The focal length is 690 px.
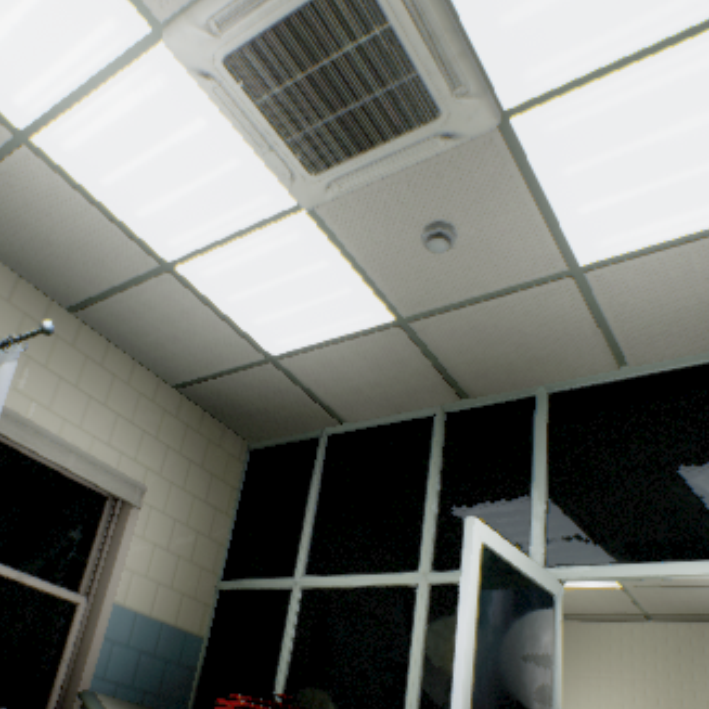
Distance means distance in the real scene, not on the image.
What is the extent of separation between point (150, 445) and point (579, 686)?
6.46 meters

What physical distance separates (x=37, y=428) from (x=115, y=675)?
1708mm

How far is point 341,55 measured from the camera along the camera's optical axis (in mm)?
2905

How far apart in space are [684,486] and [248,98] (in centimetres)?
291

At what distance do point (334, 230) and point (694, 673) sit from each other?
23.4ft

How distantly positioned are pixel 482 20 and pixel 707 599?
6878 millimetres

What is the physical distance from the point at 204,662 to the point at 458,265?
333 cm

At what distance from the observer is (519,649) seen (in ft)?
10.9

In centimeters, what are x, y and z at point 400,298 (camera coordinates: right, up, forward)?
(24, 28, 411)

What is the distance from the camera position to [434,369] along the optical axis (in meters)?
4.64

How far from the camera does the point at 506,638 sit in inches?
128

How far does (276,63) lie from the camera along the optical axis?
2958mm

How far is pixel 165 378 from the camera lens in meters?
5.16

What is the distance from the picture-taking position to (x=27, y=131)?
3.45 meters

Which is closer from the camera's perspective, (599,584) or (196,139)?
(196,139)

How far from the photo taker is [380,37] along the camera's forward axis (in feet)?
9.31

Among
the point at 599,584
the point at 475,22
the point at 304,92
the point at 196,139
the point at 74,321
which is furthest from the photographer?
the point at 599,584

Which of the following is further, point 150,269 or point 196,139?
point 150,269

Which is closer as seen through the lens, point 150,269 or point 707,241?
point 707,241

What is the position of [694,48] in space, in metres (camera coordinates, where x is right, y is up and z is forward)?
(1.19, 1.04, 2.84)

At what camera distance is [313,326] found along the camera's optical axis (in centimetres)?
442

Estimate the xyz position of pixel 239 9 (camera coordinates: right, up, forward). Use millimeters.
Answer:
(-448, 1243, 2806)

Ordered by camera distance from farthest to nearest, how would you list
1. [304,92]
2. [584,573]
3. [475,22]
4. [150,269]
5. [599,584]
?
[599,584]
[150,269]
[584,573]
[304,92]
[475,22]
